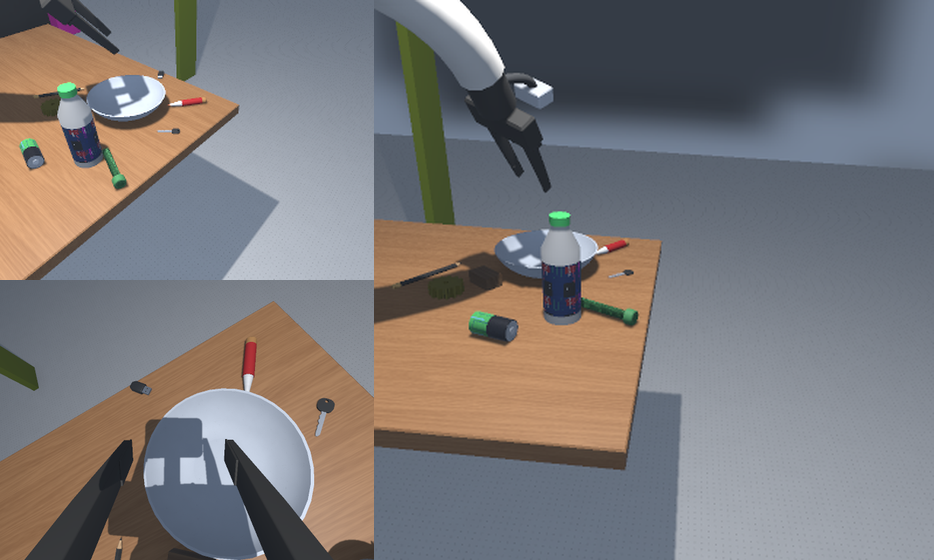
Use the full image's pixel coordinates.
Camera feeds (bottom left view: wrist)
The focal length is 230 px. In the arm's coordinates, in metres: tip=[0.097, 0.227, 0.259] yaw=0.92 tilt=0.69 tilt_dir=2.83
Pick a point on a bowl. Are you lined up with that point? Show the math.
Bowl: at (203, 478)
Where the gripper would land if lowered straight down: (211, 474)
Offset right in the picture ≈ -0.011 m
Offset up in the picture ≈ -0.004 m
Picture right, in the arm's axes = (cos(yaw), sin(yaw)) = (cos(0.92), sin(0.92)) = (0.606, 0.796)
Picture up, in the arm's axes = (-sin(yaw), cos(yaw)) = (-0.796, 0.606)
Move = offset right × picture right + offset up × picture up = -0.011 × (0.606, 0.796) + (-0.004) × (-0.796, 0.606) = (-0.003, -0.011) m
Target = tip + move = (0.097, 0.227) + (-0.003, -0.011) = (0.094, 0.216) m
Distance to move = √((-0.003)² + (-0.011)²) = 0.011 m
Lined up (within 0.02 m)? 0.011 < 0.02, so yes
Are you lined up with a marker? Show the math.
Marker: at (250, 361)
Where the gripper would land if lowered straight down: (211, 474)
Offset right in the picture ≈ 0.063 m
Offset up in the picture ≈ 0.151 m
Picture right, in the arm's axes = (cos(yaw), sin(yaw)) = (cos(0.92), sin(0.92)) = (0.606, 0.796)
Picture up, in the arm's axes = (-sin(yaw), cos(yaw)) = (-0.796, 0.606)
Move = offset right × picture right + offset up × picture up = 0.063 × (0.606, 0.796) + 0.151 × (-0.796, 0.606) = (-0.082, 0.142) m
Target = tip + move = (0.097, 0.227) + (-0.082, 0.142) = (0.015, 0.369) m
Distance to move = √((-0.082)² + 0.142²) = 0.164 m
Lined up (within 0.02 m)? 0.164 ≥ 0.02, so no
